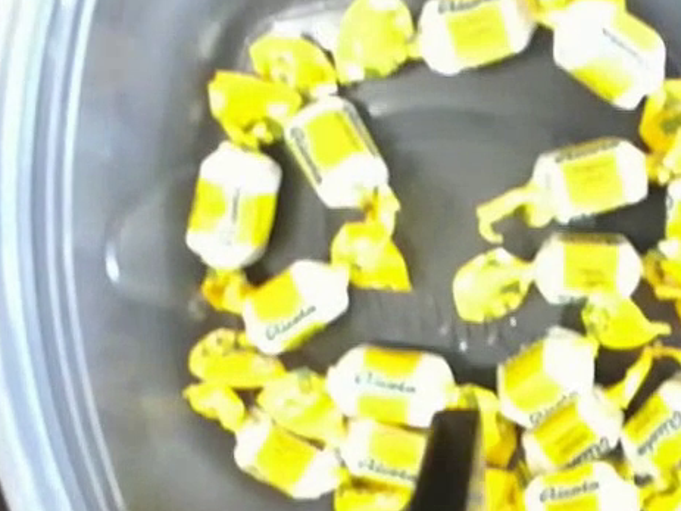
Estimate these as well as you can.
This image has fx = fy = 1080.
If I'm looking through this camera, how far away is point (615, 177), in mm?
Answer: 241
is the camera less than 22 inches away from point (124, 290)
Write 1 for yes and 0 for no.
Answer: 1
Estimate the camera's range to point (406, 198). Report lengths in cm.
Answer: 26
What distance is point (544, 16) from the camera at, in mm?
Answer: 243
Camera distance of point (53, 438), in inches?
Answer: 9
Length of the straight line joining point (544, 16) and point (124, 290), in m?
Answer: 0.12
